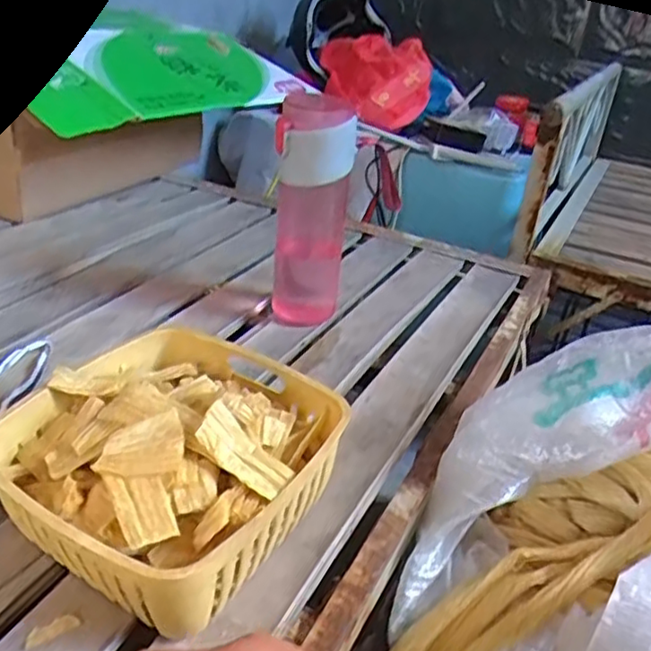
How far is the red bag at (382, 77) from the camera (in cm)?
139.9
